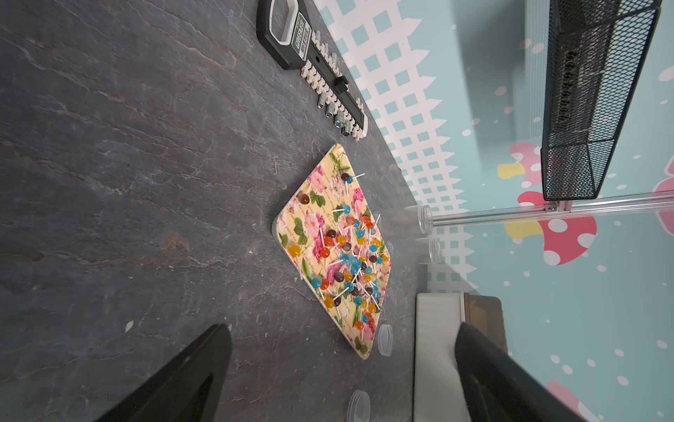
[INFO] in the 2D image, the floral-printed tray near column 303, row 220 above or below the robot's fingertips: above
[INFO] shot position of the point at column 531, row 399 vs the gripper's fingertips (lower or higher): lower
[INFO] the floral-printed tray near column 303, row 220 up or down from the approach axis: down
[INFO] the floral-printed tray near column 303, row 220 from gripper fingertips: 236 mm
